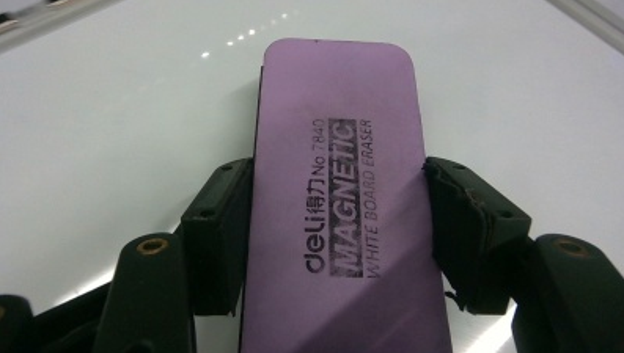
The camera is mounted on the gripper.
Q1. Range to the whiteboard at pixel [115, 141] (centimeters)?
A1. 12.9 cm from the camera.

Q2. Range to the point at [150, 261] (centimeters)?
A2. 6.1 cm from the camera.

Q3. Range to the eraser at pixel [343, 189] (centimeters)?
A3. 8.6 cm from the camera.

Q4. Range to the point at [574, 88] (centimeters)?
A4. 15.5 cm from the camera.

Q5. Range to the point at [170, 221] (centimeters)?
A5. 11.9 cm from the camera.

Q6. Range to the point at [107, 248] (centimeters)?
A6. 11.4 cm from the camera.

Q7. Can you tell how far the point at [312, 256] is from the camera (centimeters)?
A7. The point at [312, 256] sits about 8.0 cm away.

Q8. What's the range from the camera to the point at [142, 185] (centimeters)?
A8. It's roughly 12.3 cm from the lens.

